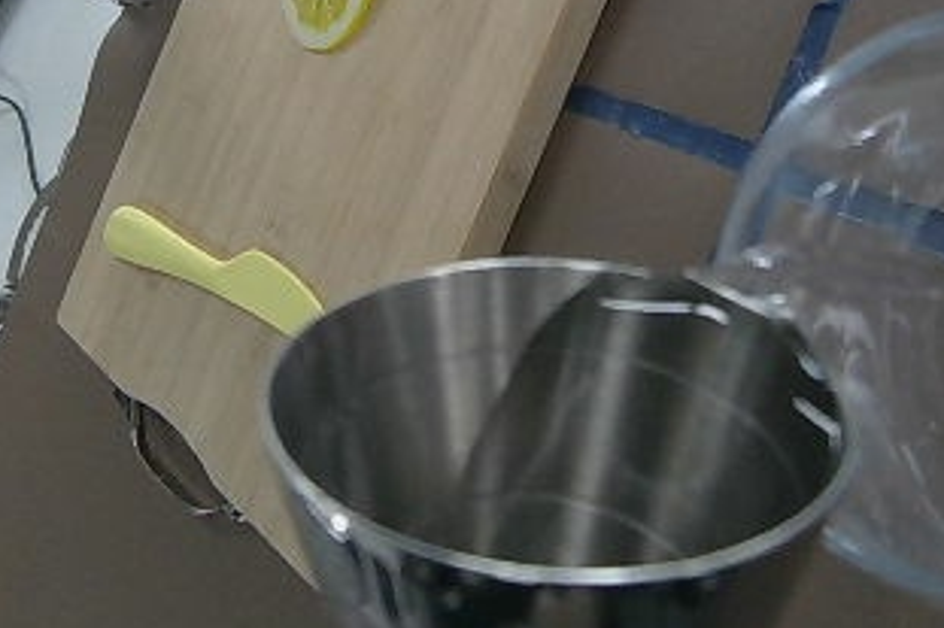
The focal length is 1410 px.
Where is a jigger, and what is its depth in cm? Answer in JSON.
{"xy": [550, 441], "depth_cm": 18.7}
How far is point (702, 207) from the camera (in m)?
0.421
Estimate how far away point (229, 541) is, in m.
0.542
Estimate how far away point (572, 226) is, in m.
0.457
